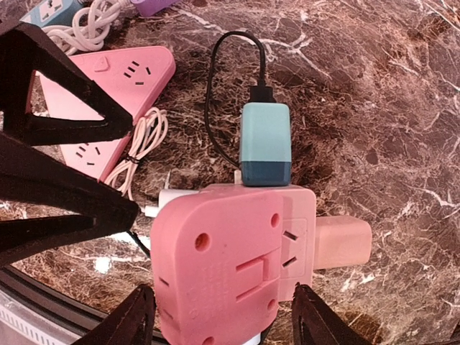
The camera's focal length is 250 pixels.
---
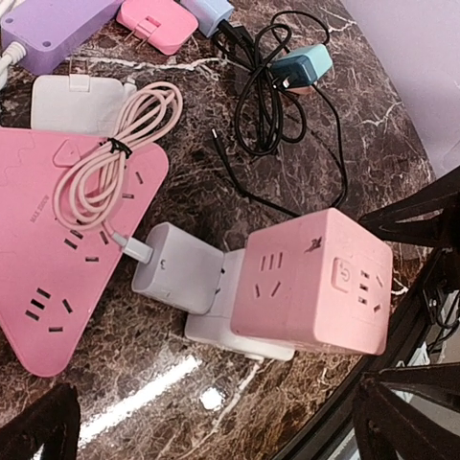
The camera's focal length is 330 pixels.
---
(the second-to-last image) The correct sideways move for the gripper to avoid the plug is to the right.
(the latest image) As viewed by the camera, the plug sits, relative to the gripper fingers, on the right.
